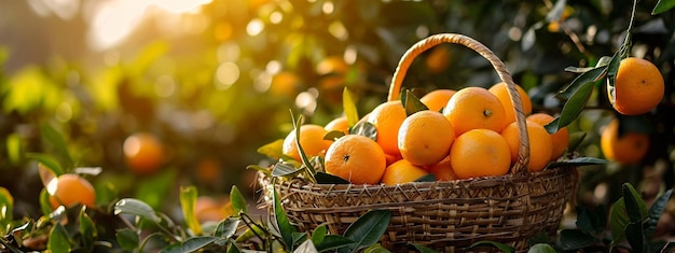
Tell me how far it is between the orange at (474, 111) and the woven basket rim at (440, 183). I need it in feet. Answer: 0.4 ft
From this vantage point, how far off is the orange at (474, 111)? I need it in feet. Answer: 4.2 ft
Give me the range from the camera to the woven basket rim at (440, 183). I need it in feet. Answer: 4.0 ft
